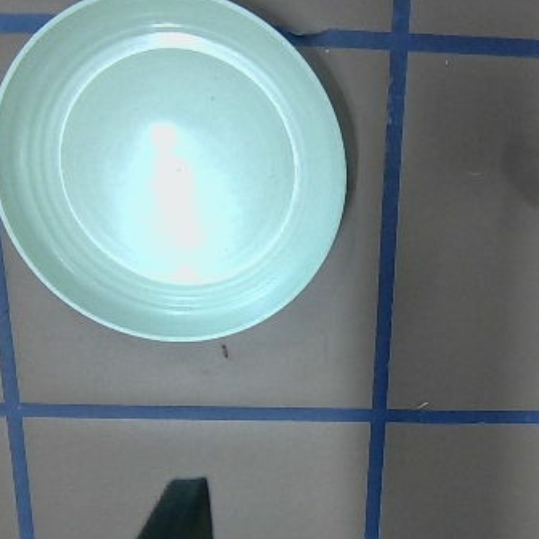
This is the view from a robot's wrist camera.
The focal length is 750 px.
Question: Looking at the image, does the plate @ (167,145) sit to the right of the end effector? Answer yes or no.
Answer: no

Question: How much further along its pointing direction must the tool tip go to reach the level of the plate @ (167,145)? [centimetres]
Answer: 29.1cm along the approach axis.

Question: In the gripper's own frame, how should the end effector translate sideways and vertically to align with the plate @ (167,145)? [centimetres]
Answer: It's 14.1cm to the left and 7.5cm up in the gripper's frame.

